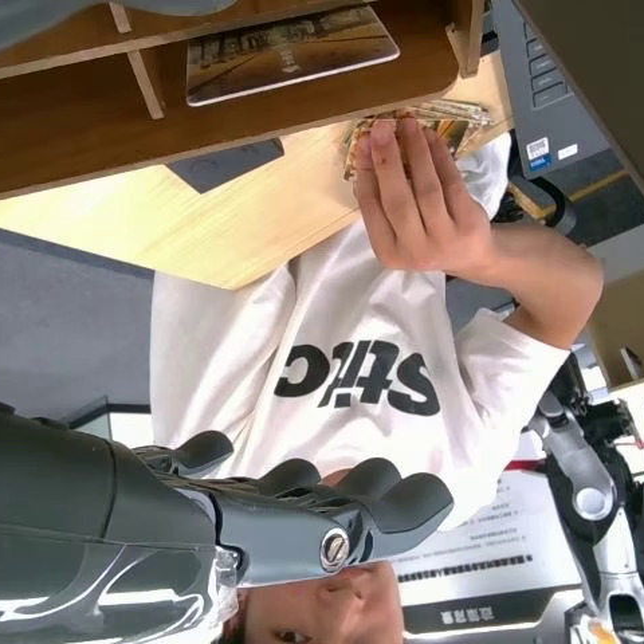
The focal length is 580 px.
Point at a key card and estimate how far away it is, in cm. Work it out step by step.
Position in the image: (291, 55)
Opposite edges: (187, 74), (386, 29)
Size in pixels = sqrt((386 - 187)**2 + (74 - 29)**2) = 204 px
True size ~ 5.6 cm
Distance from the camera = focal length * true size / size in pixels = 580 * 5.6 / 204 = 15.9 cm
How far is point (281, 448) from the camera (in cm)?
60.7
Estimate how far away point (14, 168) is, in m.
0.196
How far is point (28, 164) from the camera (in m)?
0.196
